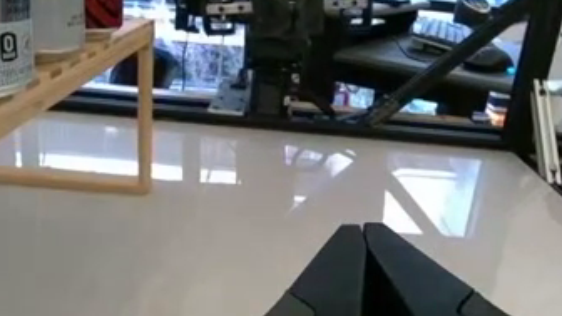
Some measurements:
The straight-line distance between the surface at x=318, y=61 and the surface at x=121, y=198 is 0.627m.
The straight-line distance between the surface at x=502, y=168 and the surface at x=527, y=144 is 0.082m.
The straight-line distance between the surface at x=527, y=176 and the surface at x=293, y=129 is 0.317m.
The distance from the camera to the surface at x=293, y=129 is 0.760m.
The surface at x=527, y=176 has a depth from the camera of 0.683m.
